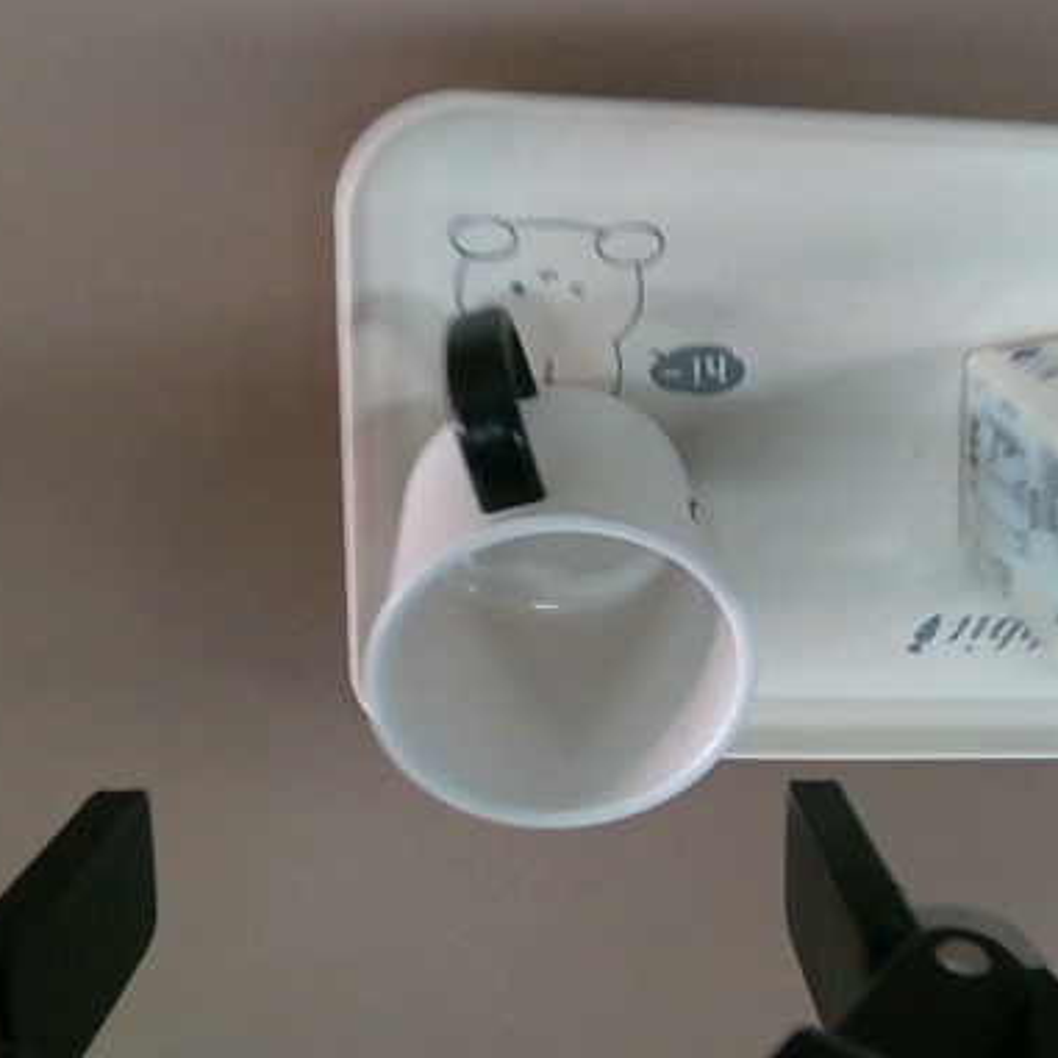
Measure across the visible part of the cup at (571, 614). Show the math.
True size ~ 11.8 cm
Edge pixels: (519, 824), (624, 404)
Size in pixels = sqrt((624 - 519)**2 + (824 - 404)**2) = 433 px
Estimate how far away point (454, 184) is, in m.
0.294
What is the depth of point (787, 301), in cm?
31.3
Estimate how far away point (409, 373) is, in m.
0.317
